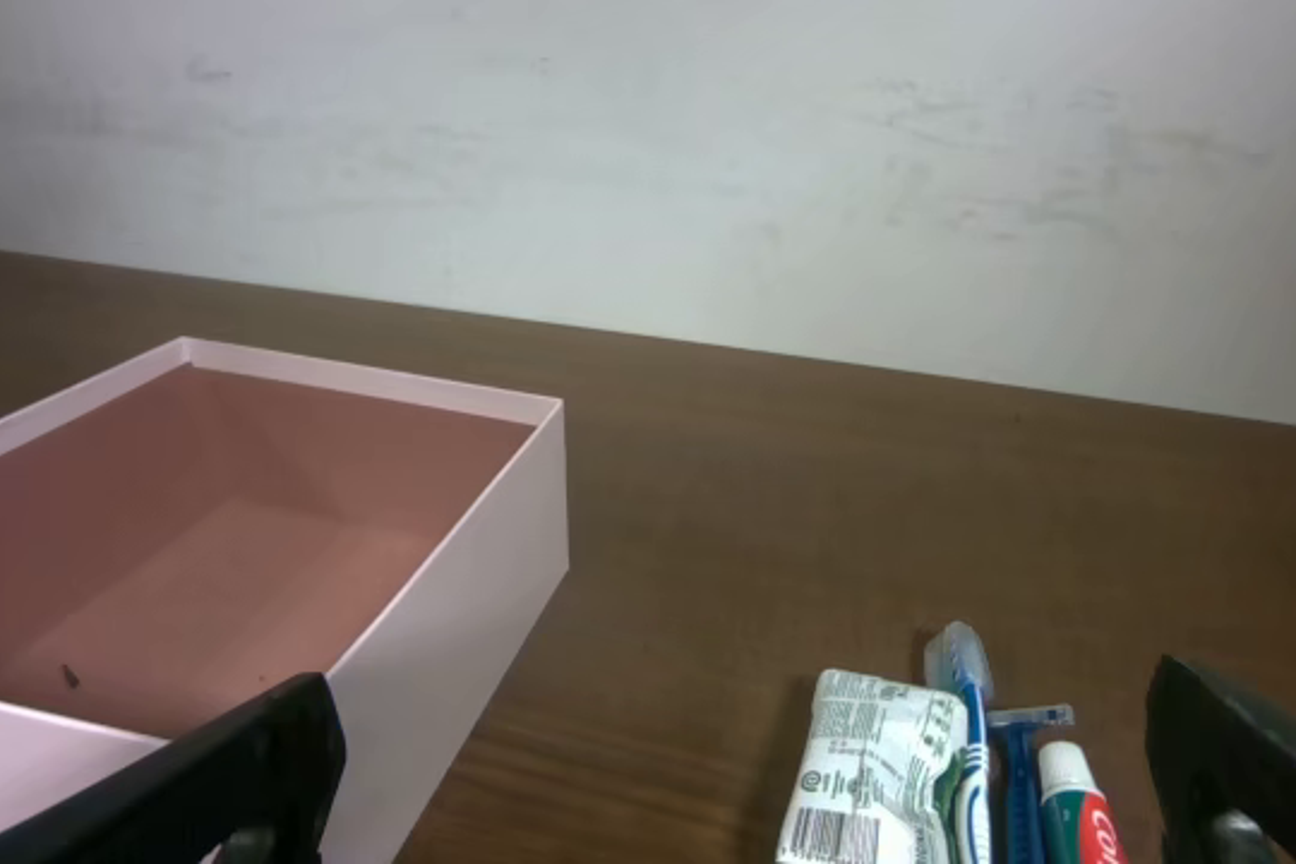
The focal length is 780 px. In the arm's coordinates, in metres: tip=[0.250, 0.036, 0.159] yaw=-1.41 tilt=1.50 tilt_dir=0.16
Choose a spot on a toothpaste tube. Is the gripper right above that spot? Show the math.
Toothpaste tube: at (1074, 807)
Spot straight below the gripper: below the picture
Error right in the picture ≈ 0.131 m
Error up in the picture ≈ 0.099 m
Picture right, in the arm's axes = (cos(yaw), sin(yaw)) = (cos(-1.41), sin(-1.41)) = (0.160, -0.987)
Picture up, in the arm's axes = (-sin(yaw), cos(yaw)) = (0.987, 0.160)
Move = error right × picture right + error up × picture up = 0.131 × (0.160, -0.987) + 0.099 × (0.987, 0.160) = (0.119, -0.113) m
Target = tip + move = (0.250, 0.036) + (0.119, -0.113) = (0.369, -0.077) m
Distance to move = √(0.119² + (-0.113)²) = 0.164 m
Lined up (within 0.02 m)? 0.164 ≥ 0.02, so no
